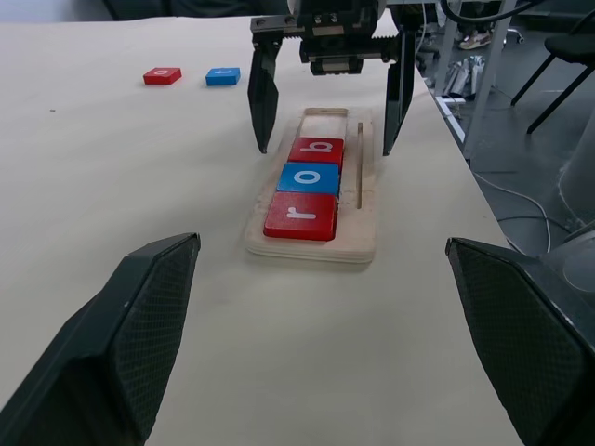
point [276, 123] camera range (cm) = 26.4
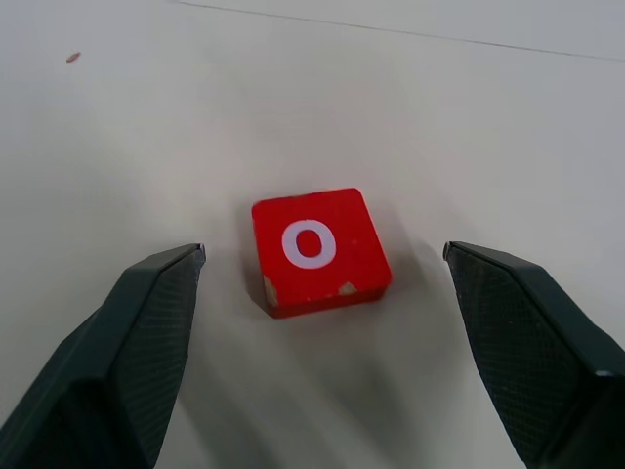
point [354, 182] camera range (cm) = 12.8
